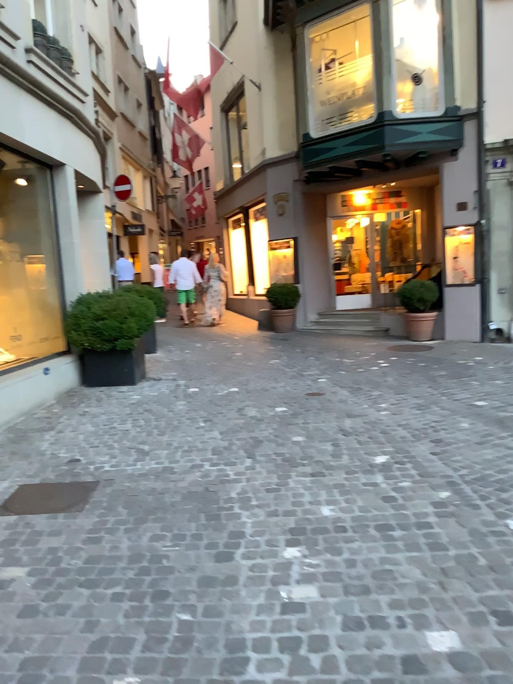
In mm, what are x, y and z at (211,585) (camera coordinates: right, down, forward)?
(-187, 1058, 2396)

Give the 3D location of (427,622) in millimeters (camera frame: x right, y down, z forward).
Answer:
(625, 1047, 2062)

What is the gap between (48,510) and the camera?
10.6 ft

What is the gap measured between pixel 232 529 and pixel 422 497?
1.10m

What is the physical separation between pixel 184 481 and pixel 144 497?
310 mm

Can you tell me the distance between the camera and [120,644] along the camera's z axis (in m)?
1.99

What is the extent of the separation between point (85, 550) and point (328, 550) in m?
1.16

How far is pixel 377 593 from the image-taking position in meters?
2.27

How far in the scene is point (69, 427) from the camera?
16.0 feet

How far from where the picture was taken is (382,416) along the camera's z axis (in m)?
4.99

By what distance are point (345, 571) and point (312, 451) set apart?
1689 mm

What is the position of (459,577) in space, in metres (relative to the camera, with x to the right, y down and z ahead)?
(0.85, 1.01, 2.37)

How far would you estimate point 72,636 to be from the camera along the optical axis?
205cm

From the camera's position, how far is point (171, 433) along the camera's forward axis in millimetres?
4691

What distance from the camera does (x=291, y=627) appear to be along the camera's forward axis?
6.78 ft

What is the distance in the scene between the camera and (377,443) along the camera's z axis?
4242 millimetres
